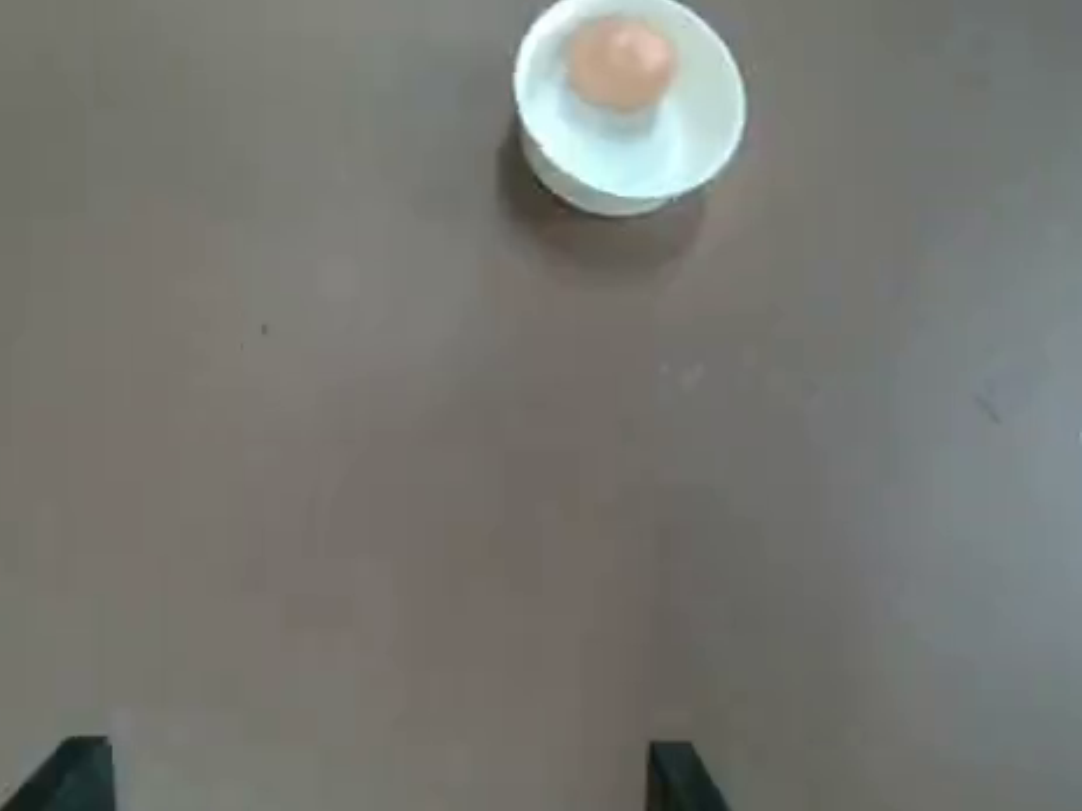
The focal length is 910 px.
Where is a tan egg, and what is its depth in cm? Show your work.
Location: (620, 59)
Edge pixels: (566, 63), (676, 63)
Apparent size = 676 - 566 = 110 px
Real size ~ 5.7 cm
Distance = focal length * real size / apparent size = 910 * 5.7 / 110 = 47.2 cm
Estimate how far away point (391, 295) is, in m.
0.47
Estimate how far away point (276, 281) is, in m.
0.47
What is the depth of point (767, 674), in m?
0.46
